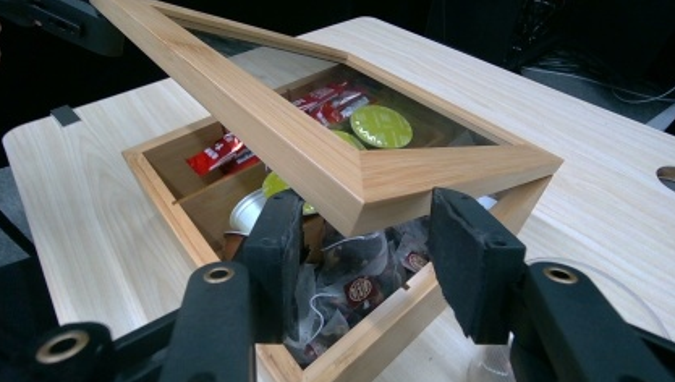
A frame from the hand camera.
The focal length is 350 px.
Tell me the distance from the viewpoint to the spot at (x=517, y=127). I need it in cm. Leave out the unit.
42.3
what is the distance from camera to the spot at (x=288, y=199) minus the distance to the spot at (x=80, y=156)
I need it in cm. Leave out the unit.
-28.5
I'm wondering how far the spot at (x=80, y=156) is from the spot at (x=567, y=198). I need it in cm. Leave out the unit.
50.5
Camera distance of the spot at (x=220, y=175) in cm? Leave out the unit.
27.4
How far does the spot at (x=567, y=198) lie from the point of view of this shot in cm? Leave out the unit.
34.1
